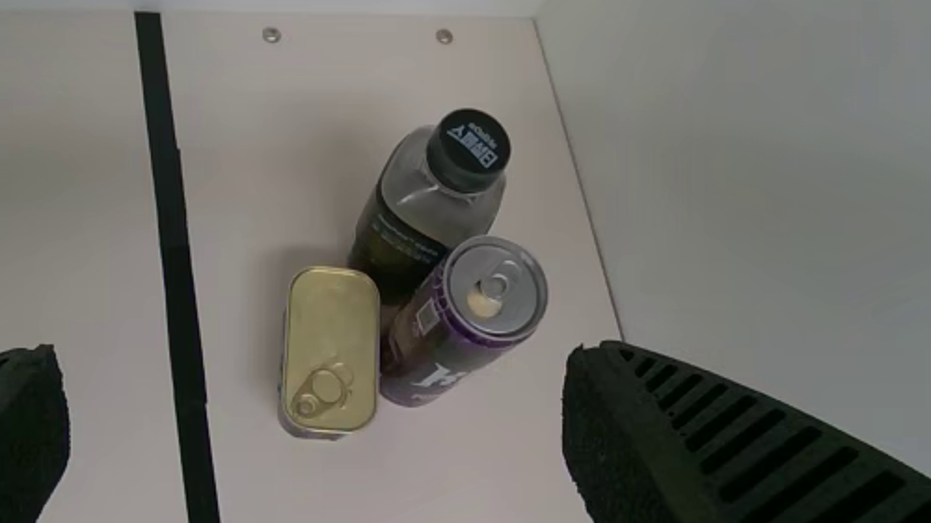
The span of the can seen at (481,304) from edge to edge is 2.0 inches.
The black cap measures 1.7 inches across.
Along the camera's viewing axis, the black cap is 14.1 inches out.
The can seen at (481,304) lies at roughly 13.8 inches from the camera.
